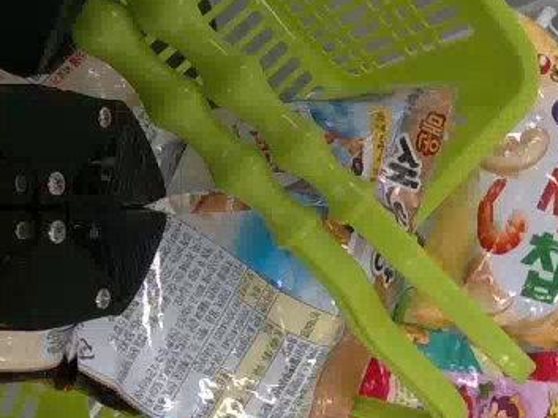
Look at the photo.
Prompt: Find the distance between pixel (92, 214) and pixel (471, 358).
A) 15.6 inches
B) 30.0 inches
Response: A

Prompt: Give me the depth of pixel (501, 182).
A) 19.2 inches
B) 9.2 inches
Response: A

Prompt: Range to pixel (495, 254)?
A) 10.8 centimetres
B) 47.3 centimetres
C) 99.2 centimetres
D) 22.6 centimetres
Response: B

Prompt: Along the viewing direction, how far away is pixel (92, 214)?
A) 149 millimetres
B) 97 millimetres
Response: A

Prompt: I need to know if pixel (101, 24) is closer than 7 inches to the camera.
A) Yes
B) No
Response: A

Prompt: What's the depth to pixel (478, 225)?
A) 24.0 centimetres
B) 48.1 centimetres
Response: B

